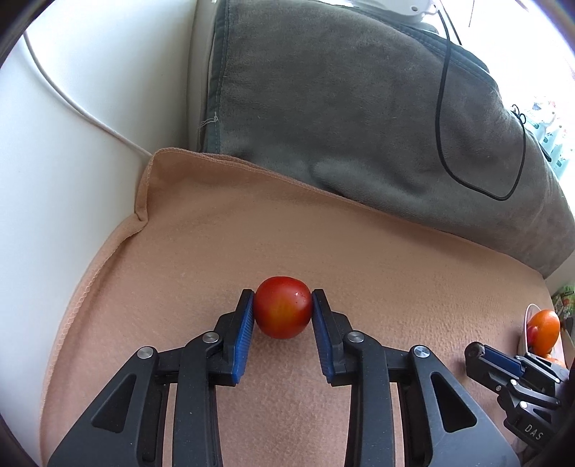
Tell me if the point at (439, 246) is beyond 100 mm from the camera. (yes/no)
yes
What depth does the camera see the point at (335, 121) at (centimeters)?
17.1 cm
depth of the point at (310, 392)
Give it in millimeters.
104 mm
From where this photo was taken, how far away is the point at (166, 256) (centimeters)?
14.2 cm
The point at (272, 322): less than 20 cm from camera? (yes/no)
yes
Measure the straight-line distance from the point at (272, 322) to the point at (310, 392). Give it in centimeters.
5.2 cm
